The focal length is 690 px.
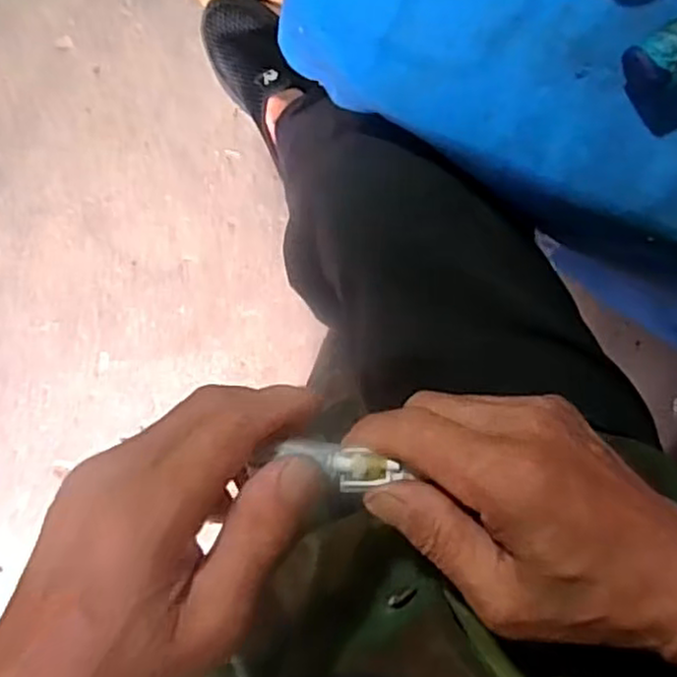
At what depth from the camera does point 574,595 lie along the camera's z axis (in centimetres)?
25.8

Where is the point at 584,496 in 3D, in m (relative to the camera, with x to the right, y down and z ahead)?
(0.090, 0.056, 0.254)

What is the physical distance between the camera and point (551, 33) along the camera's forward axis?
1.029ft

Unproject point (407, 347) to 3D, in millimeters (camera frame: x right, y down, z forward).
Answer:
(38, 3, 362)

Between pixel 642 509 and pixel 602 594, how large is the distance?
0.114ft

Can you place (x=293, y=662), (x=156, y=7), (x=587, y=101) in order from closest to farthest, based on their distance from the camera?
(x=587, y=101)
(x=293, y=662)
(x=156, y=7)

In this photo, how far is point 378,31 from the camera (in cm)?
32.3

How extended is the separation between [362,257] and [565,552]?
0.556ft

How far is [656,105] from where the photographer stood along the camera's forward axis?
296mm

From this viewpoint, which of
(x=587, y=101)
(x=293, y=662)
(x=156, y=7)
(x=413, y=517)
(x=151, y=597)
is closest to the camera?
(x=151, y=597)

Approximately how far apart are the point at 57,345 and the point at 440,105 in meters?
0.84

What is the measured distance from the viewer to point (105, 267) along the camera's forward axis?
1020 mm

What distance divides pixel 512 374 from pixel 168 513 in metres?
0.20

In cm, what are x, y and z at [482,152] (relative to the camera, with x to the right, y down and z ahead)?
(7.2, -9.3, 32.6)

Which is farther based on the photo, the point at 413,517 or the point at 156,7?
the point at 156,7

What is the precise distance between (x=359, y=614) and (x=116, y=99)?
86.3 cm

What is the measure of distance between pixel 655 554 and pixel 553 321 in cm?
15.4

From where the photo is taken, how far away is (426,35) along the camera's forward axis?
32.1cm

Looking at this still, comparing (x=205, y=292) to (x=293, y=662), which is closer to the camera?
(x=293, y=662)

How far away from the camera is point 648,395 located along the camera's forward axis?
3.025 ft

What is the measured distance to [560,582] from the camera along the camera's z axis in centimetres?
25.8

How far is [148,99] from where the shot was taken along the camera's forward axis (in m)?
0.99
